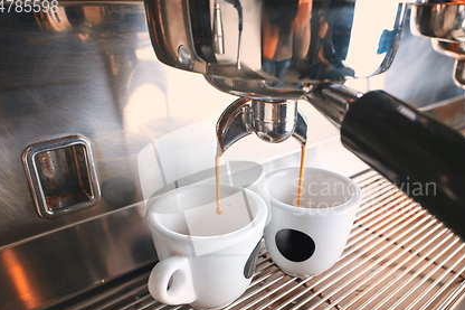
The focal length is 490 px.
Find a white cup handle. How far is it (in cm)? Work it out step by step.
Location: (178, 283)
Opposite edges: (167, 257), (178, 303)
Size in the image = sqrt((178 - 167)^2 + (303 - 257)^2) = 47 px
True size ≈ 2.6 cm
Distance from the camera = focal length * true size / size in the image = 490 * 2.6 / 47 = 27.1 cm
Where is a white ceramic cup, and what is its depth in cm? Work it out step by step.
Location: (205, 244)
Opposite edges: (176, 303), (234, 187)
Size in the image = sqrt((234 - 176)^2 + (303 - 187)^2) = 130 px
True size ≈ 7.5 cm
Distance from the camera = focal length * true size / size in the image = 490 * 7.5 / 130 = 28.3 cm
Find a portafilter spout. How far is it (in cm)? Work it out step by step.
Location: (261, 122)
Opposite edges: (216, 124), (305, 120)
Size in the image = sqrt((305 - 216)^2 + (124 - 120)^2) = 89 px
True size ≈ 4.7 cm
Distance from the camera = focal length * true size / size in the image = 490 * 4.7 / 89 = 25.9 cm
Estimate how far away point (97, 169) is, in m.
0.310
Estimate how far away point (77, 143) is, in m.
0.293
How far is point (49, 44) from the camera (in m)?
0.268
